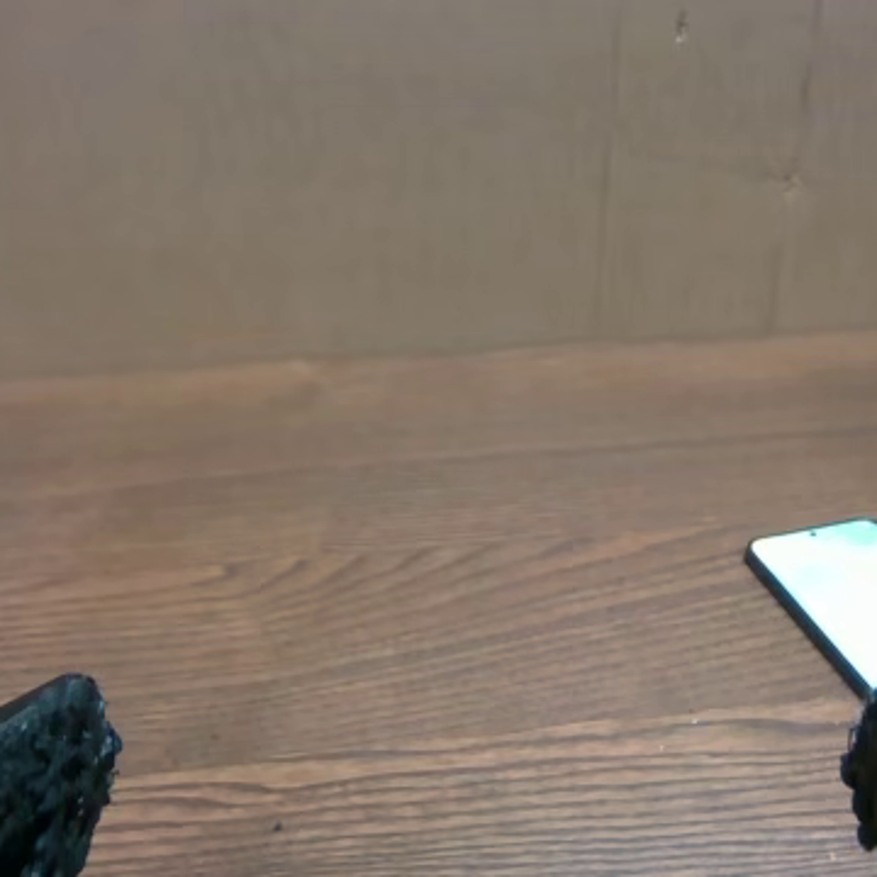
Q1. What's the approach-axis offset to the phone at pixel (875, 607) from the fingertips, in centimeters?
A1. around 21.1 centimeters

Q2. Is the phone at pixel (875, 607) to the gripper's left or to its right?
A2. right

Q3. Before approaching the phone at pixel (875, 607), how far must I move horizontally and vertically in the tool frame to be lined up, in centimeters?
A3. right 16.9 centimeters, down 14.9 centimeters

